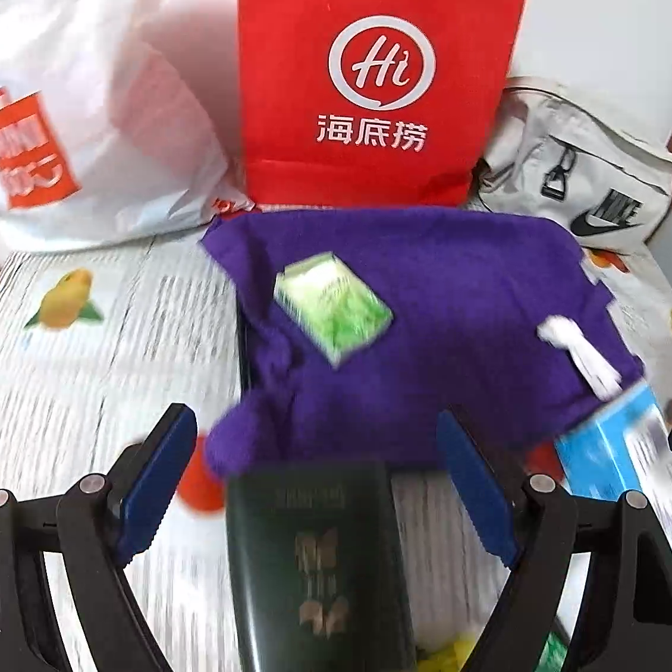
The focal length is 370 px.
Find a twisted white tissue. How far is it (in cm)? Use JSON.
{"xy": [581, 348], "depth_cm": 24.6}
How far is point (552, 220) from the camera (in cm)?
33.2
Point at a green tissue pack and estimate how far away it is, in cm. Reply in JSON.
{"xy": [331, 307], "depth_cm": 24.9}
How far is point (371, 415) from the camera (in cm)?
23.3
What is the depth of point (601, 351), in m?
0.26
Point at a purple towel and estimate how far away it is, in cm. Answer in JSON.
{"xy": [417, 316], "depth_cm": 28.4}
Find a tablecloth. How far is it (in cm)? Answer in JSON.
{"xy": [85, 375], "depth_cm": 23.0}
